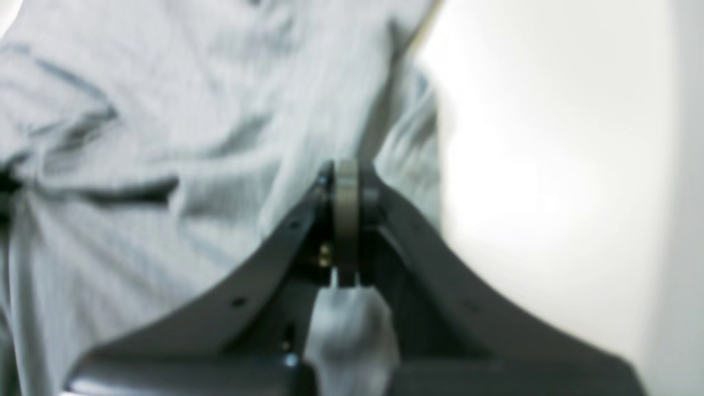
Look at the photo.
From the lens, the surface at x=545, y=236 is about 14 cm away.
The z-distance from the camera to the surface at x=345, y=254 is 9 cm.
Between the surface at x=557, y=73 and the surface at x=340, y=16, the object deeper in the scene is the surface at x=340, y=16.
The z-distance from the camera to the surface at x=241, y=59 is 22 cm.
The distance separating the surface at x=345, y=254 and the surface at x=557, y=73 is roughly 16 cm.
